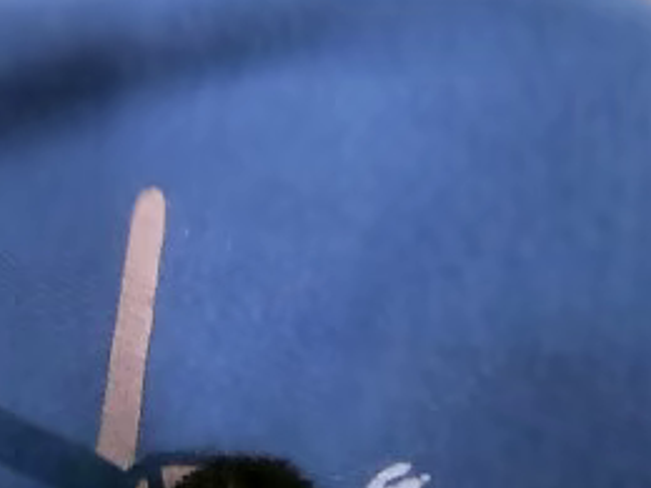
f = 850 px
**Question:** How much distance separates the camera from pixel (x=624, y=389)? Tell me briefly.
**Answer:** 135 millimetres.

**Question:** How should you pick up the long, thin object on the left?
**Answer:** Close your grip gently across its narrow width near the middle, so it doesn't snap or tip.

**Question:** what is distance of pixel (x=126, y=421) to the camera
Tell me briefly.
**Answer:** About 119 millimetres from the camera.

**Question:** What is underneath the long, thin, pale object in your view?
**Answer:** A blue surface

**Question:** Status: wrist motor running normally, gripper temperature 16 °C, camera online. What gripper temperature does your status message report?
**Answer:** 16 °C

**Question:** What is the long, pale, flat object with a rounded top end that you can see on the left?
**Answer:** It looks like a wooden craft stick.

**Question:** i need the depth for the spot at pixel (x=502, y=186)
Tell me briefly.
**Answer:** Roughly 137 millimetres from the viewpoint.

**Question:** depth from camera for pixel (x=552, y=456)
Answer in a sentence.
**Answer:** It's roughly 134 millimetres from the lens.

